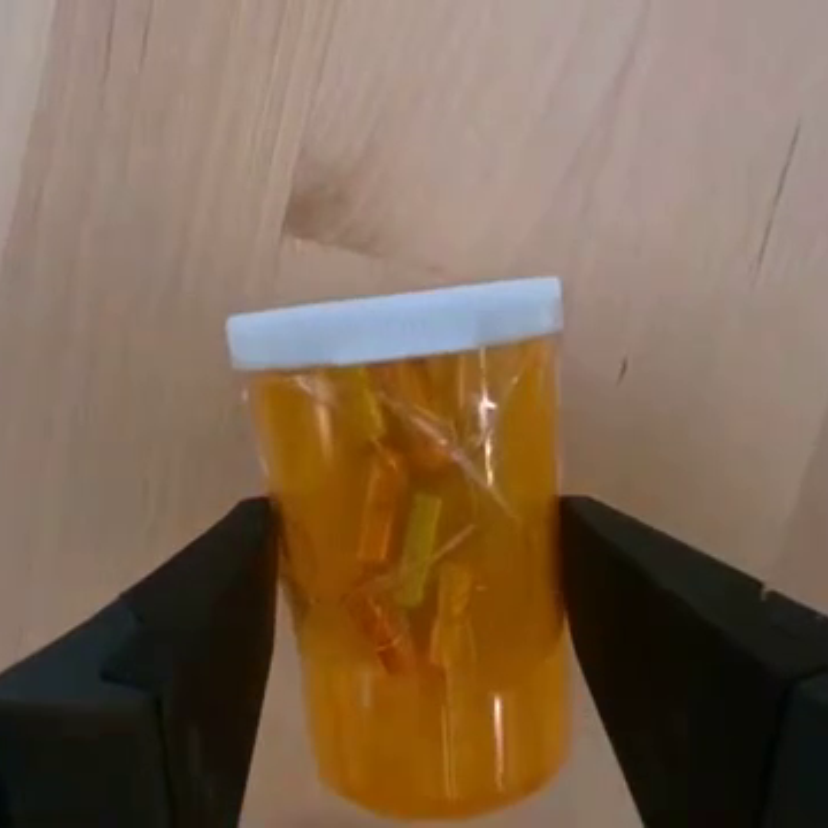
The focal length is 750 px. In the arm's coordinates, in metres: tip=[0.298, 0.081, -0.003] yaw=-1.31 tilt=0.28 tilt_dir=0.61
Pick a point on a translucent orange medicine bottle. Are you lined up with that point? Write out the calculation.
Translucent orange medicine bottle: at (399, 380)
Where the gripper would land: (426, 542)
Gap right in the image ≈ -0.004 m
Gap up in the image ≈ 0.025 m
Image right, in the arm's axes = (cos(yaw), sin(yaw)) = (cos(-1.31), sin(-1.31)) = (0.258, -0.966)
Image up, in the arm's axes = (-sin(yaw), cos(yaw)) = (0.966, 0.258)
Move = gap right * image right + gap up * image up = -0.004 * (0.258, -0.966) + 0.025 * (0.966, 0.258) = (0.023, 0.010) m
Goal = tip + move = (0.298, 0.081) + (0.023, 0.010) = (0.321, 0.091) m
Length of the move = sqrt(0.023^2 + 0.010^2) = 0.025 m
Lined up (within 0.02 m)? 0.025 >= 0.02, so no
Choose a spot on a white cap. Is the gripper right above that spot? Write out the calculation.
White cap: at (445, 320)
Where the gripper would land: (426, 542)
Gap right in the image ≈ 0.001 m
Gap up in the image ≈ 0.032 m
Image right, in the arm's axes = (cos(yaw), sin(yaw)) = (cos(-1.31), sin(-1.31)) = (0.258, -0.966)
Image up, in the arm's axes = (-sin(yaw), cos(yaw)) = (0.966, 0.258)
Move = gap right * image right + gap up * image up = 0.001 * (0.258, -0.966) + 0.032 * (0.966, 0.258) = (0.031, 0.007) m
Goal = tip + move = (0.298, 0.081) + (0.031, 0.007) = (0.329, 0.088) m
Length of the move = sqrt(0.031^2 + 0.007^2) = 0.032 m
Lined up (within 0.02 m)? 0.032 >= 0.02, so no
